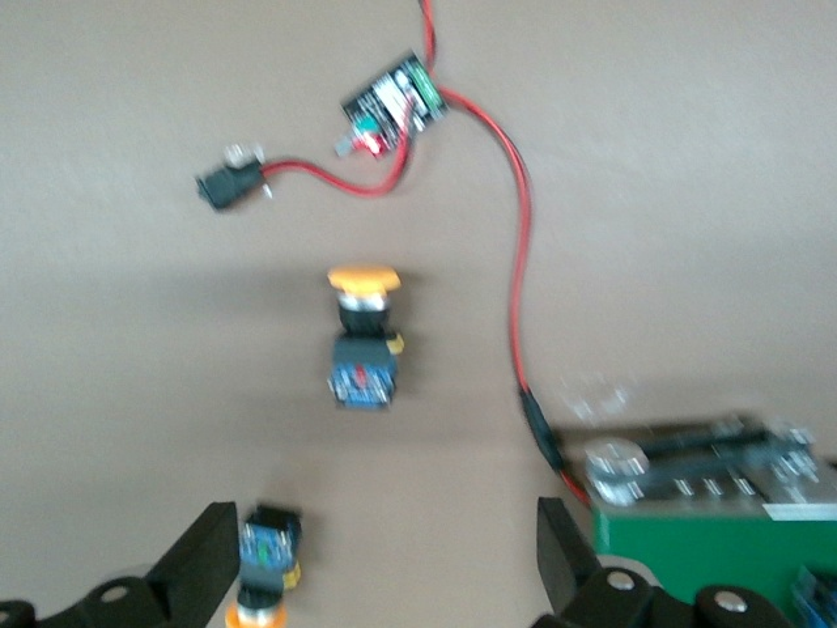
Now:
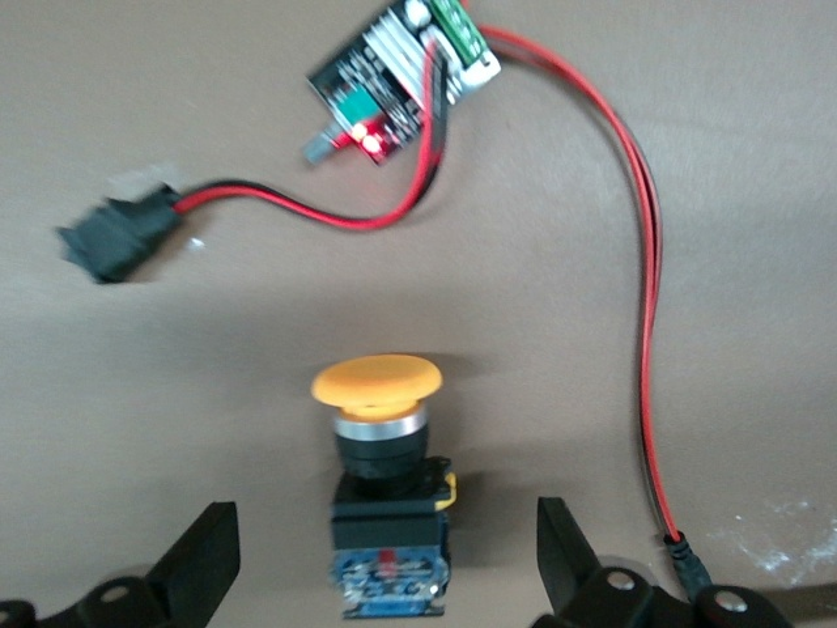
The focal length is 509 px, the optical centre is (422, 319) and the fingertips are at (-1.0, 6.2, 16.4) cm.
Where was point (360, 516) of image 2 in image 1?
[348, 345]
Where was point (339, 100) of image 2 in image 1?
[357, 120]
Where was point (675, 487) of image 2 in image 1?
[527, 360]
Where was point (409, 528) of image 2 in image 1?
[373, 356]
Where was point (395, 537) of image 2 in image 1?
[365, 360]
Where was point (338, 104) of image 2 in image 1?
[356, 122]
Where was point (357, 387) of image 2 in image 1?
[352, 277]
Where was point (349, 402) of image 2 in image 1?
[348, 286]
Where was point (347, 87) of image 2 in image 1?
[363, 113]
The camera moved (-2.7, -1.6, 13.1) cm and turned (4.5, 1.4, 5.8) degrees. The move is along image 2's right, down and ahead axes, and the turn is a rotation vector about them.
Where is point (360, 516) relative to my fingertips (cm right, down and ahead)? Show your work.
In image 1: (348, 345)
Lens distortion: small
Corrected for the turn = (348, 345) rotated by (-4.5, -1.4, -5.8) degrees = (340, 394)
Shift in y = 394 - 516 = -122 px
Pixels from centre = 394 - 319 = 75 px
Depth = (focal length × move down - pixels from centre × move ahead) / shift = (509 × (-1.6) - 75 × 13.1) / (-122) = (-814.4 - 982.5) / (-122) = -1796.9 / (-122) = 14.7 cm
Right of the camera = (x - centre x) × depth / focal length = (360 - 422) × 14.7 / 509 = -1.8 cm
Down from the camera = (y - centre y) × depth / focal length = (516 - 319) × 14.7 / 509 = 5.7 cm
From the fingertips = (right, down, depth) - fingertips = (-1.8, 5.7, 14.7) - (-1.0, 6.2, 16.4) = (-0.8, -0.5, -1.7) cm
Would the fingertips close on that exact spot? yes
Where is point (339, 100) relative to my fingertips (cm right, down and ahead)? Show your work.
In image 1: (357, 120)
Lens distortion: small
Corrected for the turn = (357, 120) rotated by (-4.5, -1.4, -5.8) degrees = (329, 172)
Shift in y = 172 - 100 = 72 px
Pixels from centre = 172 - 319 = -147 px
Depth = (focal length × move down - pixels from centre × move ahead) / shift = (509 × (-1.6) - (-147) × 13.1) / 72 = (-814.4 - (-1925.7)) / 72 = 1111.3 / 72 = 15.4 cm
Right of the camera = (x - centre x) × depth / focal length = (339 - 422) × 15.4 / 509 = -2.5 cm
Down from the camera = (y - centre y) × depth / focal length = (100 - 319) × 15.4 / 509 = -6.6 cm
From the fingertips = (right, down, depth) - fingertips = (-2.5, -6.6, 15.4) - (-1.0, 6.2, 16.4) = (-1.5, -12.8, -1.0) cm
Would the fingertips close on that exact spot? no
